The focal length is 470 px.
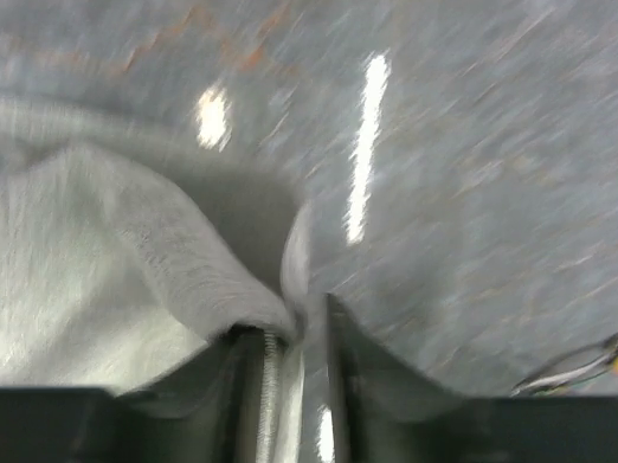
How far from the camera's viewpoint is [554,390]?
39.6 cm

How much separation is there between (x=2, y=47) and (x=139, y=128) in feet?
0.157

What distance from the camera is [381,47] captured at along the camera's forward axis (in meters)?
0.207

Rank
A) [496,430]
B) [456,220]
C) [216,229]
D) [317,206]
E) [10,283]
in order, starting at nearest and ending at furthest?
[496,430] < [10,283] < [216,229] < [317,206] < [456,220]

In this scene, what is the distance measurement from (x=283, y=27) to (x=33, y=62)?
0.091 m

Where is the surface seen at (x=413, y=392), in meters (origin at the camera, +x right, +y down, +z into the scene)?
(0.017, 0.027, 0.076)

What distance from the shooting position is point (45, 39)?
15.2cm

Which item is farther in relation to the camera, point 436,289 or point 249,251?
point 436,289

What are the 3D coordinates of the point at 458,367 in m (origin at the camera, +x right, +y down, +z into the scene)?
(0.105, 0.096, 0.323)

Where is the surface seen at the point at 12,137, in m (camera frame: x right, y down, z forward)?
(-0.101, -0.032, 0.156)

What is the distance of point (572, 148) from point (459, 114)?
9.8cm

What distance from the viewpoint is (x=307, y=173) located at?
0.213 metres

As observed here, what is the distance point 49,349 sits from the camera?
7.36 inches

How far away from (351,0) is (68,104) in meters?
0.117

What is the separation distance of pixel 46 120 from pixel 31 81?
13 millimetres

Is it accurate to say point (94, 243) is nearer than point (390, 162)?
Yes

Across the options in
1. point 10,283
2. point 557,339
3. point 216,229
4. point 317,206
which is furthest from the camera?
point 557,339

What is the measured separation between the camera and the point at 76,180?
16.8 centimetres

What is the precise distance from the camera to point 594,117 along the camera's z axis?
0.287m

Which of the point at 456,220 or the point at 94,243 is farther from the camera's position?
the point at 456,220

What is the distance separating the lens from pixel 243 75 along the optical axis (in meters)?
0.185

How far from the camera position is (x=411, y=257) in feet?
0.859

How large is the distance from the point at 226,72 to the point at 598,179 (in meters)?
0.261
